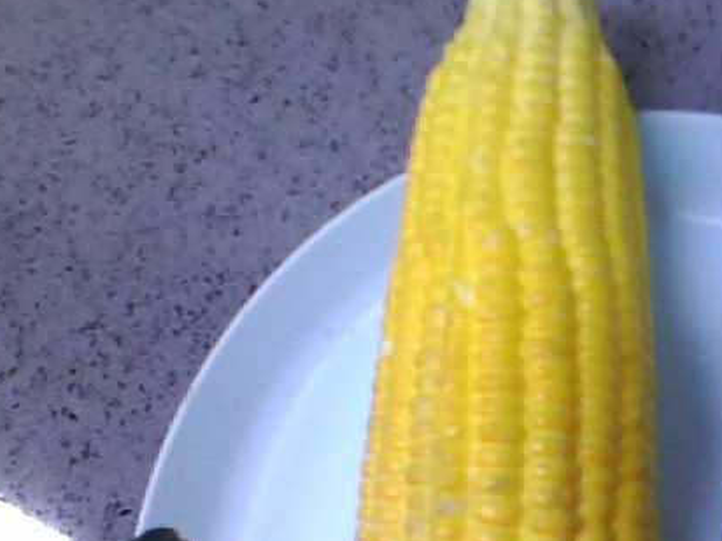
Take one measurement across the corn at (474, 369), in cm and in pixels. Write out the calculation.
Real size ≈ 4.5 cm
Opposite edges: (379, 368), (652, 372)
Apparent size = √((652 − 379)² + (372 − 368)²) = 273 px
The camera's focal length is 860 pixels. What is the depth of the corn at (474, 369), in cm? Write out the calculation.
Distance from the camera = focal length × real size ÷ apparent size = 860 × 4.5 ÷ 273 = 14.2 cm
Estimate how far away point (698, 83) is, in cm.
19.8
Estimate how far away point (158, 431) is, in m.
0.216
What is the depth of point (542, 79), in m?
0.146
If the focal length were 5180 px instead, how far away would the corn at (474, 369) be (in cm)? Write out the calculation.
Distance from the camera = focal length × real size ÷ apparent size = 5180 × 4.5 ÷ 273 = 85.4 cm
